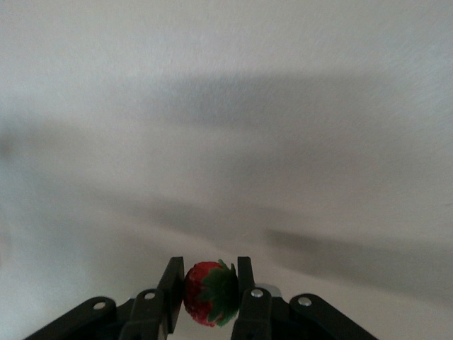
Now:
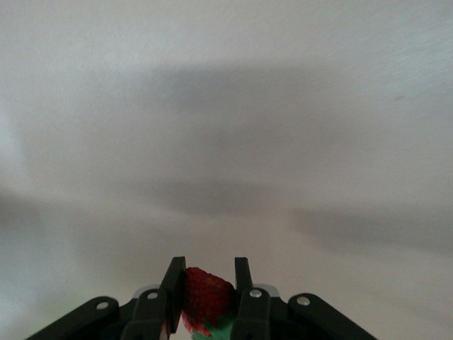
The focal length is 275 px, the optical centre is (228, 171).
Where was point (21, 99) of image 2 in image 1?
[42, 114]
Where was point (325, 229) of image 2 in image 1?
[374, 296]
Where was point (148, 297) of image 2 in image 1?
on the gripper
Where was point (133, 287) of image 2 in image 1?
hidden
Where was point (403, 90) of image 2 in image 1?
out of view
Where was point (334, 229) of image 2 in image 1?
[387, 298]
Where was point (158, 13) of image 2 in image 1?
[186, 26]
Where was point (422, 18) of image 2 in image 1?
out of view
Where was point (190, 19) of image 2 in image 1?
[222, 33]
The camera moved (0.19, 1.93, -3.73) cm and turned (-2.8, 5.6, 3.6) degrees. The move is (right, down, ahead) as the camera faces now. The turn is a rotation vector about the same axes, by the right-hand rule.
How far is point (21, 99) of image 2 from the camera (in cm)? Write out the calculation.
In image 1: (42, 114)
Lens distortion: small
Corrected for the turn = (42, 114) rotated by (2.8, -5.6, -3.6) degrees = (-7, 109)
Parallax in x = -7 − 21 = -28 px
Pixels from centre = -7 − 228 = -235 px
Depth = (focal length × move right − pixels from centre × move ahead) / parallax = (275 × 0.19 − (-235) × (-3.73)) / (-28) = (52.25 − 876.55) / (-28) = -824.3 / (-28) = 29.4 cm
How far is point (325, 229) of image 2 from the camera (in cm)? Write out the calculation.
In image 1: (374, 296)
Lens distortion: small
Corrected for the turn = (374, 296) rotated by (2.8, -5.6, -3.6) degrees = (345, 267)
Parallax in y = 267 − 229 = 38 px
Pixels from centre = 267 − 171 = 96 px
Depth = (focal length × move down − pixels from centre × move ahead) / parallax = (275 × 1.93 − 96 × (-3.73)) / 38 = (530.75 − (-358.08)) / 38 = 888.83 / 38 = 23.4 cm
